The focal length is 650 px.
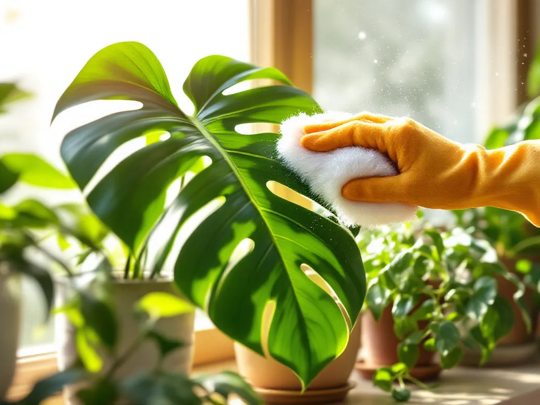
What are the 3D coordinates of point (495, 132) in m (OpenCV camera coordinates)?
(0.48, -0.15, 1.35)

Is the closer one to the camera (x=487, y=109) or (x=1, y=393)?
(x=1, y=393)

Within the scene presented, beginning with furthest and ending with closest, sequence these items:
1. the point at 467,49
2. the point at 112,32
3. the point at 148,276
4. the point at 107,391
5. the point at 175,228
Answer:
the point at 467,49, the point at 112,32, the point at 148,276, the point at 175,228, the point at 107,391

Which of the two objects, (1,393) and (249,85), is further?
(249,85)

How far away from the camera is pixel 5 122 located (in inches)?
33.5

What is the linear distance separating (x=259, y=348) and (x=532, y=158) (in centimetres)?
32

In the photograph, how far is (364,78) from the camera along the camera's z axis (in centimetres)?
134

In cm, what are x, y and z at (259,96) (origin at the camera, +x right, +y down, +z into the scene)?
(-1, -13, 78)

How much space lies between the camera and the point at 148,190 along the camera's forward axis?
1.91 feet

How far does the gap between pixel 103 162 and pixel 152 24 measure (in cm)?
56

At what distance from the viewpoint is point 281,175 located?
65 cm

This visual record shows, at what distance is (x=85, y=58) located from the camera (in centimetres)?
99

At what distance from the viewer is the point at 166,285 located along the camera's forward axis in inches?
28.3

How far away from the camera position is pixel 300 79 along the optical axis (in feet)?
3.90

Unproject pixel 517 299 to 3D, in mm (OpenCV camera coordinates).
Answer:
(372, 146, 962)

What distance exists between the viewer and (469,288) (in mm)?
951

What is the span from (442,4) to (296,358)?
1.28 meters

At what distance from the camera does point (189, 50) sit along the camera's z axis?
1.12m

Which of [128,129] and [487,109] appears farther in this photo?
[487,109]

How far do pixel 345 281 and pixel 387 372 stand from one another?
31cm

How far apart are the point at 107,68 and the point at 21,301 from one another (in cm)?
25

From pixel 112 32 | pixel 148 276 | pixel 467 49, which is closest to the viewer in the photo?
pixel 148 276

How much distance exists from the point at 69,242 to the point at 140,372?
1.20 ft
